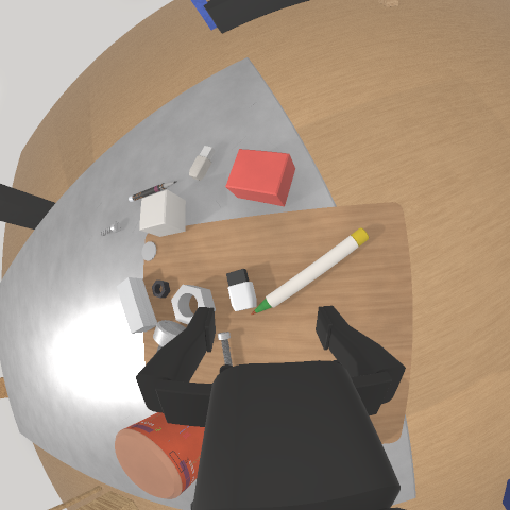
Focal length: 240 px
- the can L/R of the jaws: Left.
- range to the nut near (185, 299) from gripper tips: 13.6cm.
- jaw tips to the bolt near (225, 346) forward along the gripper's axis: 7.1cm.
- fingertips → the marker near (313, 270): 8.3cm.
